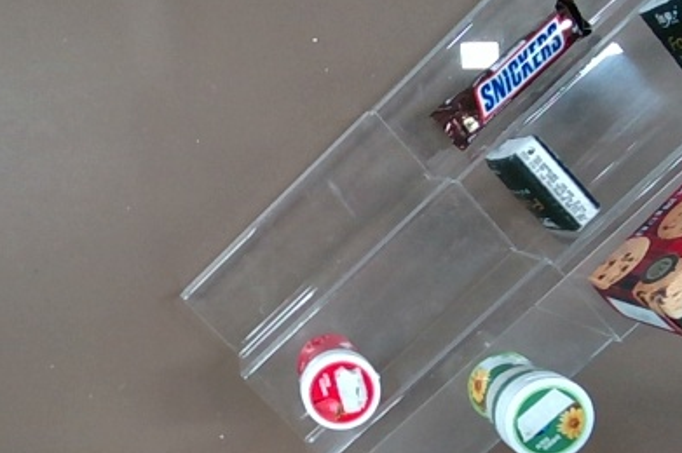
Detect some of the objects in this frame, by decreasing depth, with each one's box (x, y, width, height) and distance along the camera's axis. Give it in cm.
chocolate bar: [487, 136, 113, 96]; 46.4 cm
red and white container: [297, 335, 83, 95]; 42.4 cm

